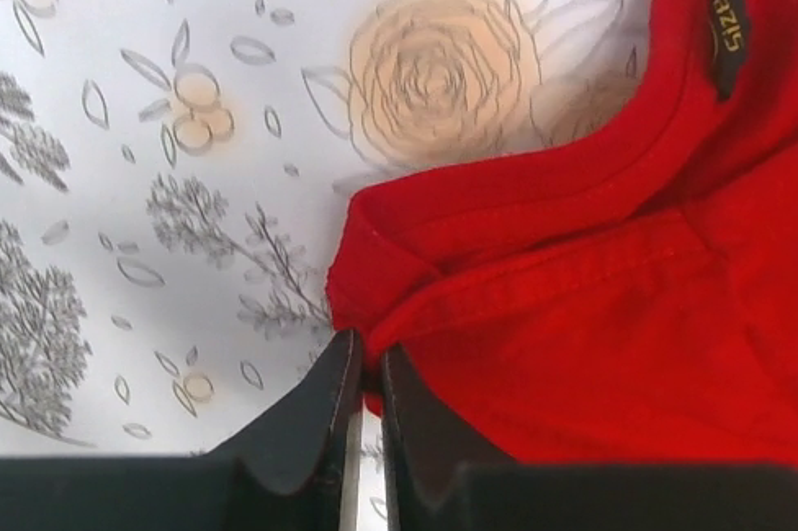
Say how far the tool tip is from the red cloth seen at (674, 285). Measure in centimeters. Tell me briefly.
=> roughly 7.1 centimetres
Tool tip moves 1.6 centimetres along its heading. Still short of the small dark label afterwards? Write 1 for yes and 0 for no.
=> 1
Could you tell me how far to the left or right the small dark label is from the fingers? Measure in centimeters. Tell me briefly.
=> Should be 7.0 centimetres right.
